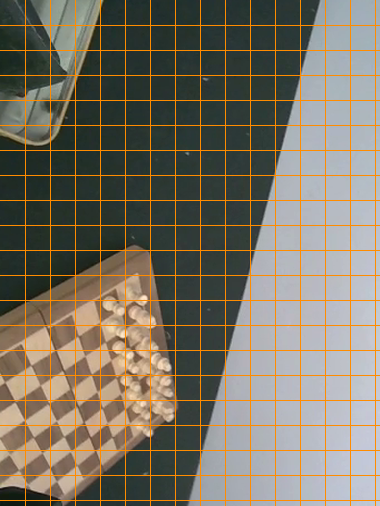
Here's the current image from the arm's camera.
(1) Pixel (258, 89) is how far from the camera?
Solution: 23.5 inches
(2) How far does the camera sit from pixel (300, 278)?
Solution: 27.3 inches
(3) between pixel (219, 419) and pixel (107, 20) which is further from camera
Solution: pixel (219, 419)
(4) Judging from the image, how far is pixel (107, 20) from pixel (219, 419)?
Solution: 26.9 inches
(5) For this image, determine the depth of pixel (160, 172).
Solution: 20.3 inches
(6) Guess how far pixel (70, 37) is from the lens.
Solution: 14.3 inches
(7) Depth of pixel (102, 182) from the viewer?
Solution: 18.2 inches
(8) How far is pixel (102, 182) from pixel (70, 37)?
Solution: 5.6 inches
